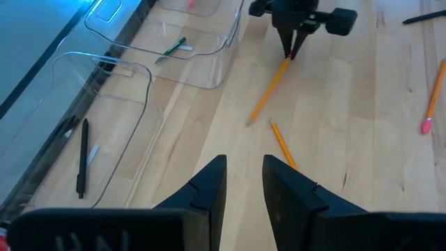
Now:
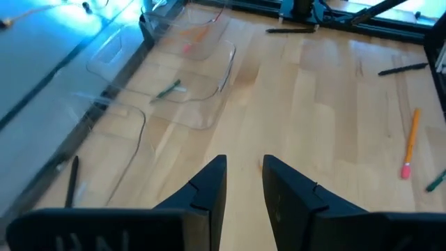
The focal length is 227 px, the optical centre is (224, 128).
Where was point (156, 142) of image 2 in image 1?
[164, 103]
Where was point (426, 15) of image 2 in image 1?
out of view
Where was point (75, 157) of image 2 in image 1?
[84, 119]
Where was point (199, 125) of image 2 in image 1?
[208, 84]
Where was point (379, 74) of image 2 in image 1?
[403, 23]
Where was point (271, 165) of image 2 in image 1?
on the gripper
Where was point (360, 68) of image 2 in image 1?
[382, 18]
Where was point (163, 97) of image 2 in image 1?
[168, 55]
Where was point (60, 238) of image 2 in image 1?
on the gripper
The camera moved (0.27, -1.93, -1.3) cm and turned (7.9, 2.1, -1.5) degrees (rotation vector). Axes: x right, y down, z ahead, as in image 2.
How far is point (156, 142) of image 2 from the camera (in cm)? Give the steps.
Same point in image 1: (164, 103)
Lens distortion: small
With the camera's turn undone = (164, 103) rotated by (-7.9, -2.1, 1.5) degrees = (156, 133)
Shift in y = 133 - 142 = -9 px, too small to triangulate
Depth ≈ 44.3 cm
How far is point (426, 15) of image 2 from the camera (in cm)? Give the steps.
Same point in image 1: out of view, so can't triangulate
Depth ≈ 69.8 cm
